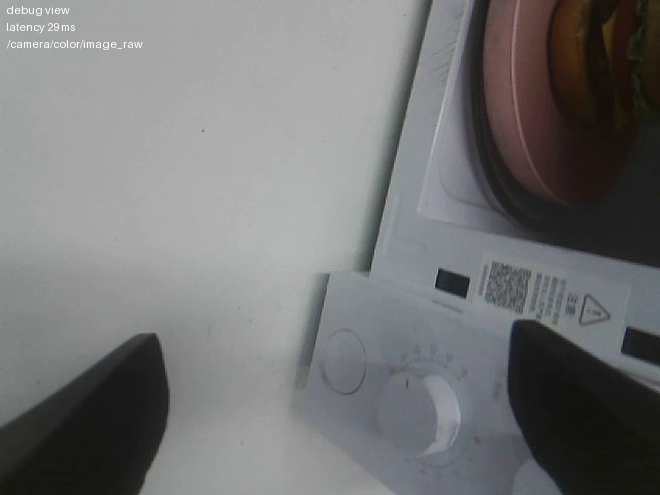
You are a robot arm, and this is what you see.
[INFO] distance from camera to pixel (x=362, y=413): 282 mm
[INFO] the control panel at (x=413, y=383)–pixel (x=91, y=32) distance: 213 mm
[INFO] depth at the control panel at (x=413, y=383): 247 mm
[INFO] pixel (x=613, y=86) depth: 326 mm
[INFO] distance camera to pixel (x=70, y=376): 88 mm
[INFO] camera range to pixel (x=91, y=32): 223 mm
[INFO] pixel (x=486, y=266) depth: 246 mm
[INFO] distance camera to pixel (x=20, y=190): 218 mm
